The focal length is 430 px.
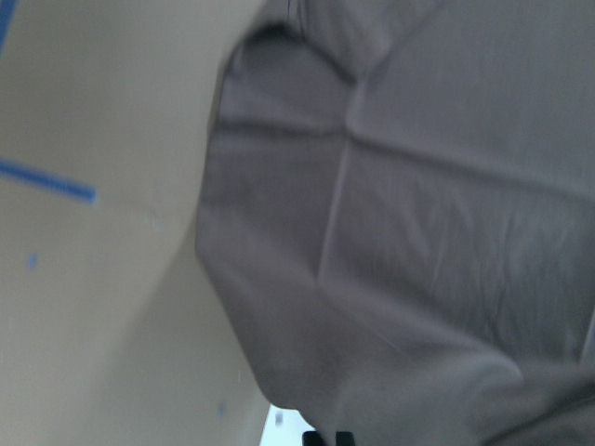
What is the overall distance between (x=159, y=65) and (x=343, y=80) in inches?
5.69

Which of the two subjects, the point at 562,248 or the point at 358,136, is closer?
the point at 358,136

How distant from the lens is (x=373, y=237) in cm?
36.0

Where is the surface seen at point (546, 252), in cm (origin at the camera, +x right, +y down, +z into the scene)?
(22.0, 2.4, 38.3)

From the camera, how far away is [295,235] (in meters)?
0.351

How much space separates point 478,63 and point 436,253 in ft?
0.554

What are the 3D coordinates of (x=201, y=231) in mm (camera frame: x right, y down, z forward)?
(-76, 5, 338)

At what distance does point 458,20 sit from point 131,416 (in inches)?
16.61

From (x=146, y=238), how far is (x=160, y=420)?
14.4 cm

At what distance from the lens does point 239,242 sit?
342 millimetres

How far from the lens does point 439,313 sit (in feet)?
1.166

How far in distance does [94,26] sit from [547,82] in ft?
1.242

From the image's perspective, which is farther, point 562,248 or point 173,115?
point 562,248

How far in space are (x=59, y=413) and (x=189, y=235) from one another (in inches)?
6.50

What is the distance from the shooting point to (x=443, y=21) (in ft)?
1.206

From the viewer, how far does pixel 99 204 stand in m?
0.324

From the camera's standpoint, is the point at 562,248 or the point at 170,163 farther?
the point at 562,248

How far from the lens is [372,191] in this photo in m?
0.361

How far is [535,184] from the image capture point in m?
0.384

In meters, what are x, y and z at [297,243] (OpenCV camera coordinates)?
(-0.001, 0.015, 0.350)

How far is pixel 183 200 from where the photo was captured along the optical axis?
13.20 inches
